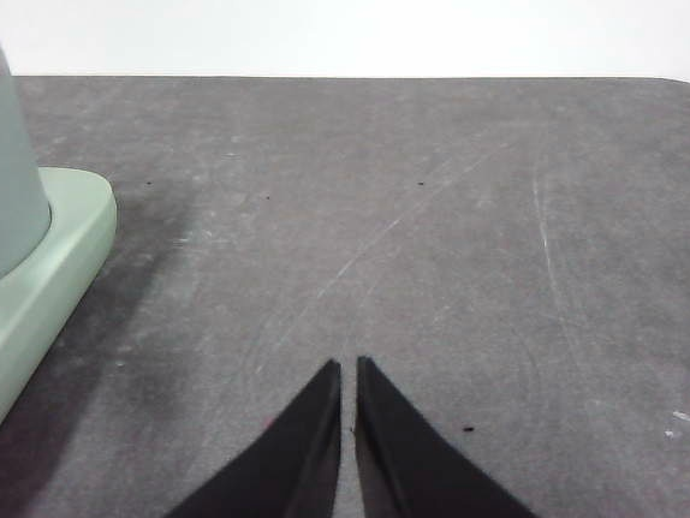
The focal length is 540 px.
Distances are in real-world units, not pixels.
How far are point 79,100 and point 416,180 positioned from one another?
1.324ft

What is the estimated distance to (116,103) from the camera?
0.595m

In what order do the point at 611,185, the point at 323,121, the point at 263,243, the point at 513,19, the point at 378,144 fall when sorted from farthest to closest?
1. the point at 513,19
2. the point at 323,121
3. the point at 378,144
4. the point at 611,185
5. the point at 263,243

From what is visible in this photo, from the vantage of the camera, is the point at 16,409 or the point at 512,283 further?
the point at 512,283

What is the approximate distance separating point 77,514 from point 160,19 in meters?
0.592

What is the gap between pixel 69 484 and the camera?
0.225 metres

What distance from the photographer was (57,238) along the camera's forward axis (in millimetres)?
277

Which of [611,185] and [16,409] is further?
[611,185]

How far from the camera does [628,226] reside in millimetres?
392

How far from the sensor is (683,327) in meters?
0.305

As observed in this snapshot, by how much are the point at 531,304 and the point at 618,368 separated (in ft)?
0.191

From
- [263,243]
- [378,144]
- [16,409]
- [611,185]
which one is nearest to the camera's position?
[16,409]

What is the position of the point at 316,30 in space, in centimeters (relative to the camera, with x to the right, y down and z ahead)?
(-3.4, -27.6, 65.0)

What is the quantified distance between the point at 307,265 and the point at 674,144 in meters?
0.388

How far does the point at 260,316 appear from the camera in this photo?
311 millimetres

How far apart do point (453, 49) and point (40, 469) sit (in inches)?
23.88

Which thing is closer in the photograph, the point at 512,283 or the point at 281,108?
the point at 512,283

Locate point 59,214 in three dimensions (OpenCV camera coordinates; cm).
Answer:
(-15.5, -2.4, 29.6)

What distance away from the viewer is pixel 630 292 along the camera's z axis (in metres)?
0.330

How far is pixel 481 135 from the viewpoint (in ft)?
1.735

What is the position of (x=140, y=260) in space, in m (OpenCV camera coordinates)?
(-0.134, 0.001, 0.355)

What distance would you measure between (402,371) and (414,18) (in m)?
0.501

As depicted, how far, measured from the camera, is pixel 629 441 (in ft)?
0.799
